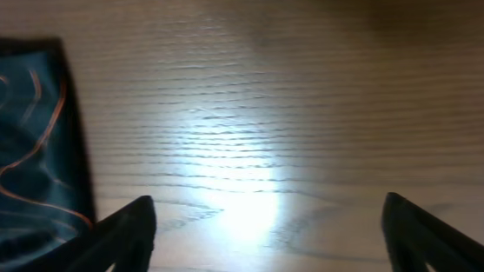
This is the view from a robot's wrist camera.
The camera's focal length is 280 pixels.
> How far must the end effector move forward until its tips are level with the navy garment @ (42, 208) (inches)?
3.2 inches along the approach axis.
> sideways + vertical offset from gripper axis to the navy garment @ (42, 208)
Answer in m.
You'd move 0.161 metres left and 0.073 metres down.
